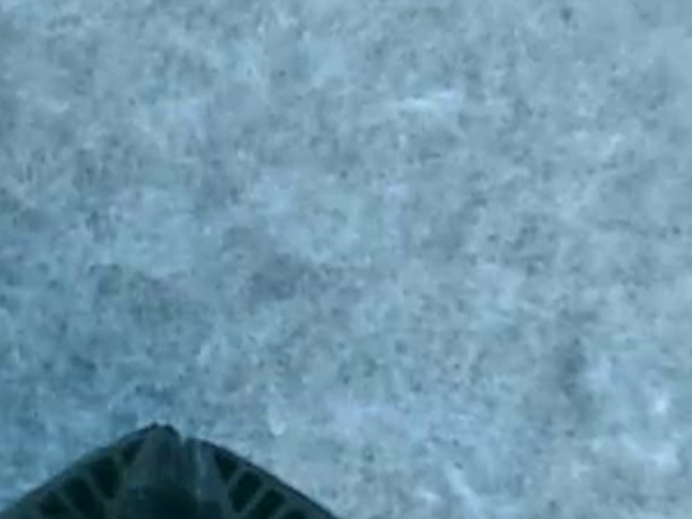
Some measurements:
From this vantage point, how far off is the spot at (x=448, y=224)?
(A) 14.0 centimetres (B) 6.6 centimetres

A

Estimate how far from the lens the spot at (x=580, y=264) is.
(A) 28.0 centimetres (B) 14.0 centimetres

B

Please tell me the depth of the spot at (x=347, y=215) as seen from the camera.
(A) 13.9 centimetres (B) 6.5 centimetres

A

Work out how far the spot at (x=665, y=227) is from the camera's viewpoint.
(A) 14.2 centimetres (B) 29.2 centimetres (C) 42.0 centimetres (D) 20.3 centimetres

A

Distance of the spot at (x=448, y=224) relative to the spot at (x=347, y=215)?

1.3 centimetres.

